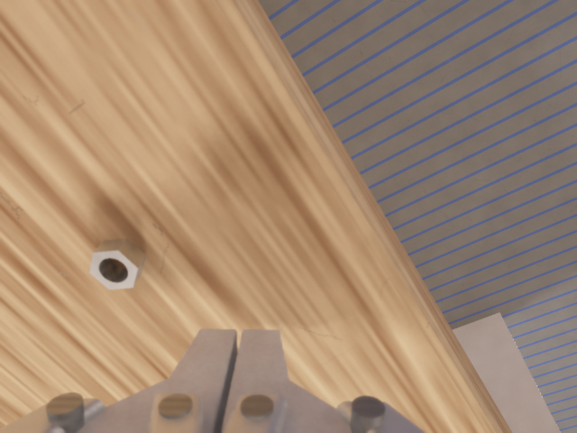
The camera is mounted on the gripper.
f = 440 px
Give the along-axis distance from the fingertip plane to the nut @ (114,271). 1.3 centimetres
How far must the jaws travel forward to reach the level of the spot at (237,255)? 1.3 centimetres
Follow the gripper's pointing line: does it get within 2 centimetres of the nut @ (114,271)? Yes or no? no
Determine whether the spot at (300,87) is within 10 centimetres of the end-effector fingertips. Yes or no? yes
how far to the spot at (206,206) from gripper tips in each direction 0.7 centimetres to the left, then 2.9 centimetres up, then 1.0 centimetres forward
